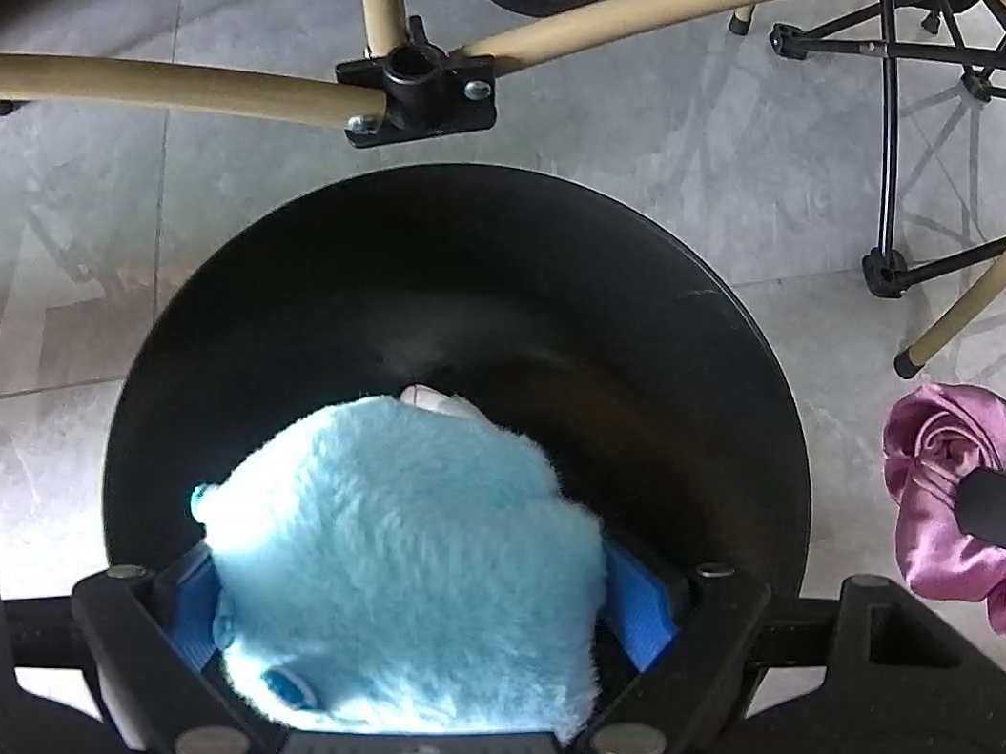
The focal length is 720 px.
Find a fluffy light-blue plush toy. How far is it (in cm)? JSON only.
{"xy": [409, 575], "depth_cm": 11.2}
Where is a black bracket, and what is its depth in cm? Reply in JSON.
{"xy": [436, 92], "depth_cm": 21.0}
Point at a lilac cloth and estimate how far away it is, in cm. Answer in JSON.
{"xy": [929, 424], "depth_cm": 17.7}
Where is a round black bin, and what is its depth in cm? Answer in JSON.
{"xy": [515, 291], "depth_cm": 31.5}
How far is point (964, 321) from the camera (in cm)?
42.6
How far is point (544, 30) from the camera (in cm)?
20.8
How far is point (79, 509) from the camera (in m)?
0.475
